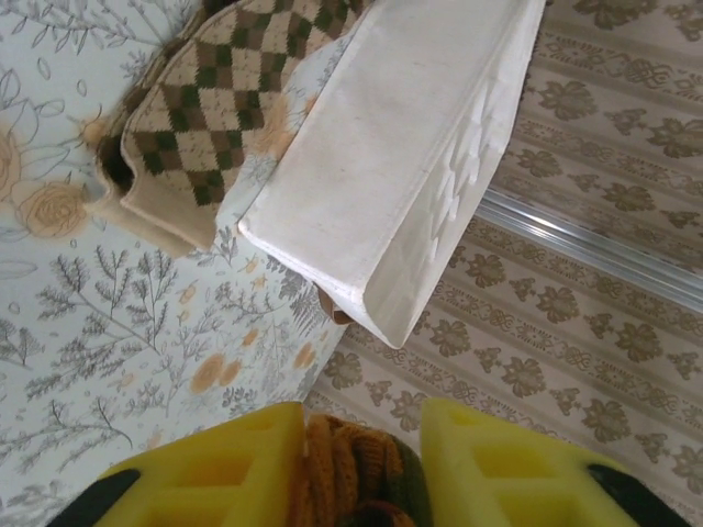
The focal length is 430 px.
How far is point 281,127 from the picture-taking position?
0.304 meters

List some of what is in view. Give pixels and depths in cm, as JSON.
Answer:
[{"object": "argyle sock", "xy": [220, 110], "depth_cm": 23.2}]

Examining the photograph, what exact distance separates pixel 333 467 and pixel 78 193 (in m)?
0.176

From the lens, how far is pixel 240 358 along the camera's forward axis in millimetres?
415

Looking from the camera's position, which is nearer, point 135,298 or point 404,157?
point 135,298

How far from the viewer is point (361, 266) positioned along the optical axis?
274mm

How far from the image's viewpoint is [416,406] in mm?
713

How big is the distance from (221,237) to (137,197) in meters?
0.109

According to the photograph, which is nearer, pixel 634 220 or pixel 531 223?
pixel 634 220

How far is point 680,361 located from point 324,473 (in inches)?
31.34

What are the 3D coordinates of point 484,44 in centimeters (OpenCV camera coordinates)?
(9.1, -15.3, 29.6)

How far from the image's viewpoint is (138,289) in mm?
254

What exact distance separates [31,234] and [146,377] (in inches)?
5.88

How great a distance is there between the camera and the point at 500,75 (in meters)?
0.455

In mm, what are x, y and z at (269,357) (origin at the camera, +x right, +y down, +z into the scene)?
(-96, 105, 482)

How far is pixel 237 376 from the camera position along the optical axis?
0.431 meters

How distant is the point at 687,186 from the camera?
544 millimetres

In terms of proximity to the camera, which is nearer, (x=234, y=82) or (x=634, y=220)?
(x=234, y=82)
